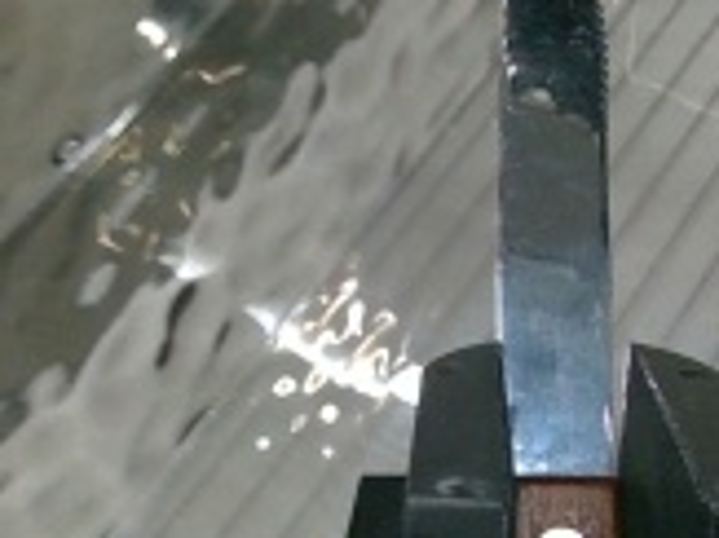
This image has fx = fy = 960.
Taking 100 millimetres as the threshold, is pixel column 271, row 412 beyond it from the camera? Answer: Yes
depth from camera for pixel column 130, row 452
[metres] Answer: ~0.179 metres
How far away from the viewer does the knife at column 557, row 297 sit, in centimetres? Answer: ~9.6 centimetres
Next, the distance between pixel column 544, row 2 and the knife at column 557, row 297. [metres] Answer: ~0.045 metres
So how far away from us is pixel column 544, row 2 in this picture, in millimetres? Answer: ~122 millimetres
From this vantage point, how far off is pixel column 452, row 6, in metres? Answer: ~0.202 metres
